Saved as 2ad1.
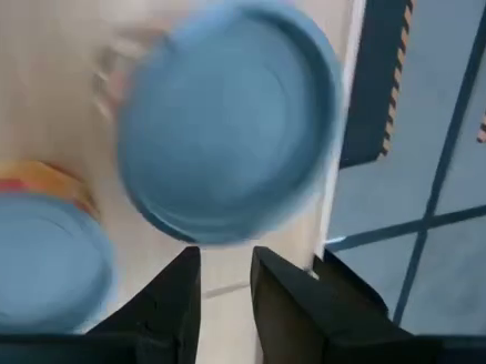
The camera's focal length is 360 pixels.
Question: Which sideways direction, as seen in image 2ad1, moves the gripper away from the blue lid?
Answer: right

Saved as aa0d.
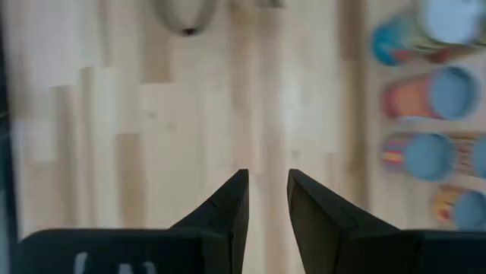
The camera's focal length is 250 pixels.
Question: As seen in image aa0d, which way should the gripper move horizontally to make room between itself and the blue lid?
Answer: left

